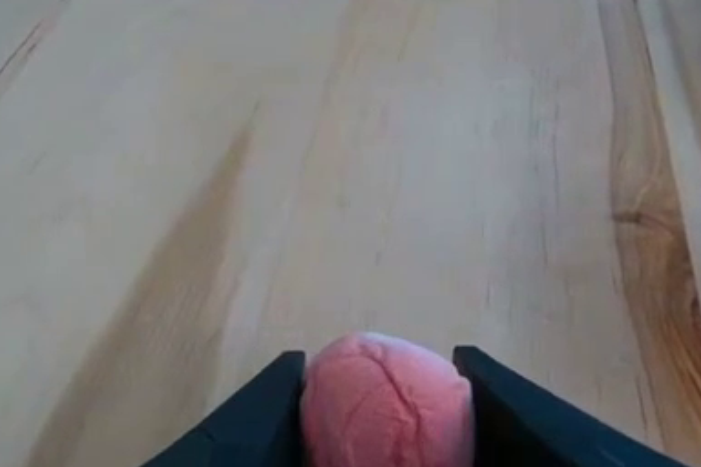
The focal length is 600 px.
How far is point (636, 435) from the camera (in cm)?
10.6
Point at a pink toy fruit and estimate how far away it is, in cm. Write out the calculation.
Pixel: (387, 442)
Opposite edges: (305, 446), (473, 446)
Size in the image = 473 - 305 = 168 px
Real size ~ 2.4 cm
Depth = focal length * real size / size in the image = 600 * 2.4 / 168 = 8.6 cm
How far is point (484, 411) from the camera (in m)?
0.09
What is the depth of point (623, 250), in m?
0.13
